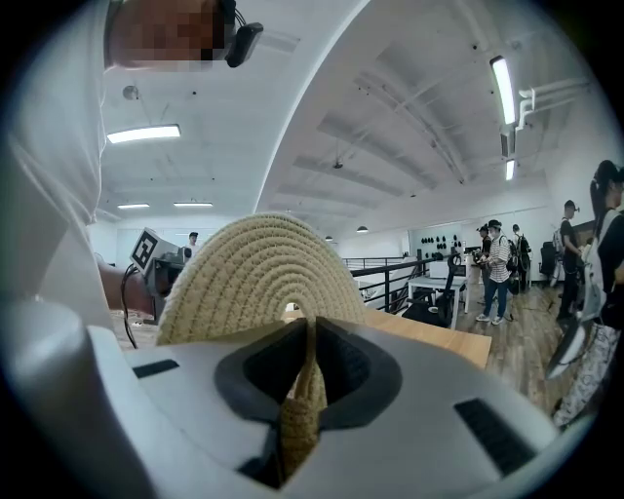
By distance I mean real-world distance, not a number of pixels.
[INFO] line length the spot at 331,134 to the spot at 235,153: 222 cm
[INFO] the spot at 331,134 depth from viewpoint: 240 cm
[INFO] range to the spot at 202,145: 239 cm
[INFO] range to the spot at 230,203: 528 cm
